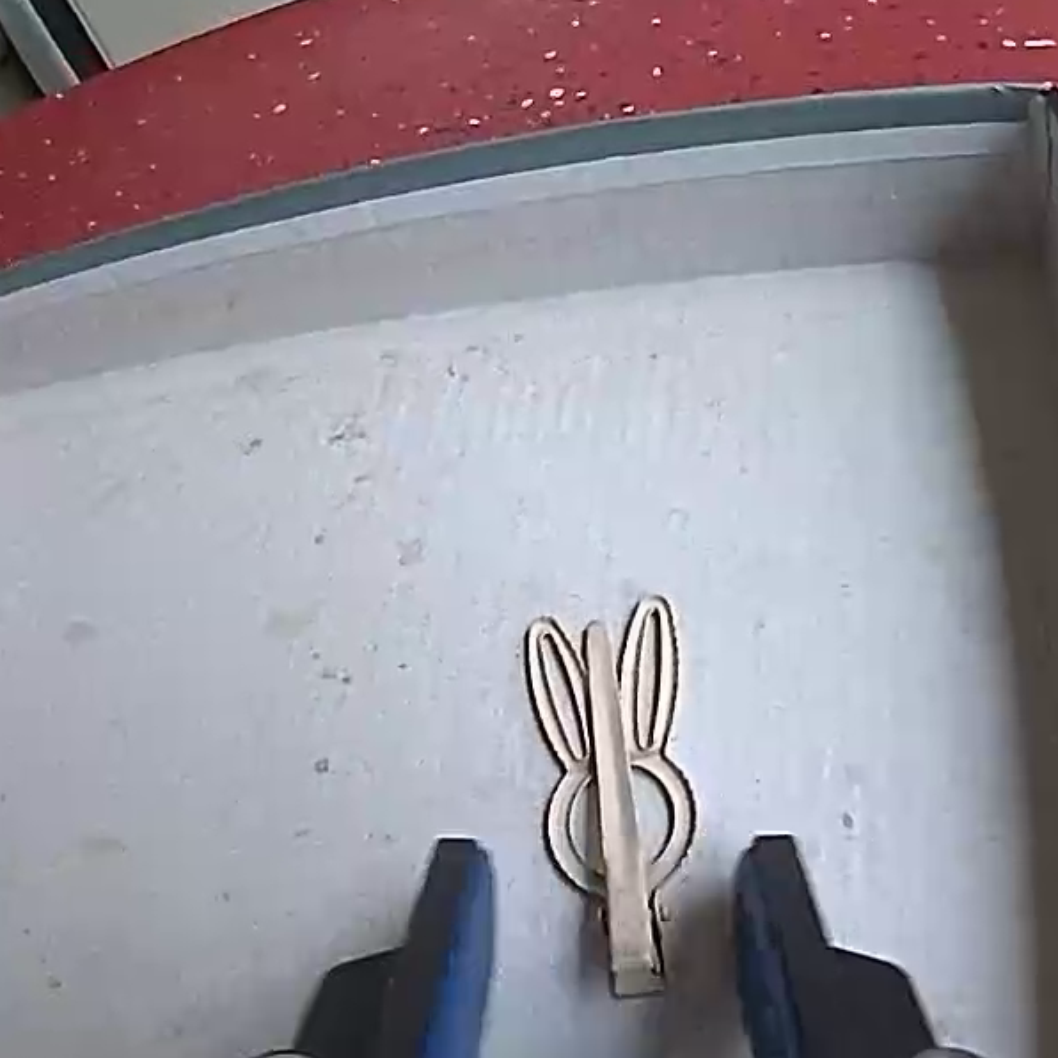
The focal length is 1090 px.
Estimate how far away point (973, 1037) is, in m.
0.113
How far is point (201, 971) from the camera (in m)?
0.141
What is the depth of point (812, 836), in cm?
13.2
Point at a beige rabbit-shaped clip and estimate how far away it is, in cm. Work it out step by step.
Pixel: (600, 714)
Edge pixels: (546, 807), (691, 791)
Size in pixels = √((691 - 546)² + (807 - 791)²) = 146 px
True size ≈ 1.9 cm
Depth = focal length · true size / size in pixels = 1090 · 1.9 / 146 = 14.2 cm
